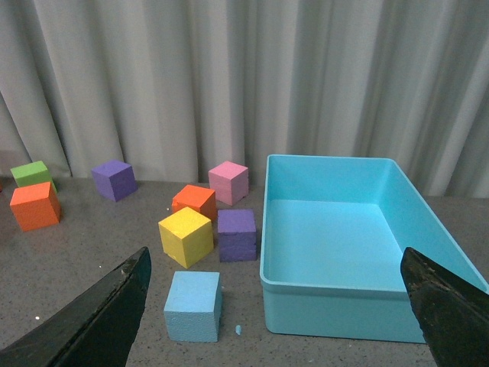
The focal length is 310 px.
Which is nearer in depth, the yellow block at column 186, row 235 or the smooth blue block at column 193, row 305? smooth blue block
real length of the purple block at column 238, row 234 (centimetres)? 8.2
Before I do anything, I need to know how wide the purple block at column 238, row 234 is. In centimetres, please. 5.8
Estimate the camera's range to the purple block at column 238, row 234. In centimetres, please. 46.0
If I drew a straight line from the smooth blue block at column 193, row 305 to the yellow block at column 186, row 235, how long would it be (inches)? 4.7
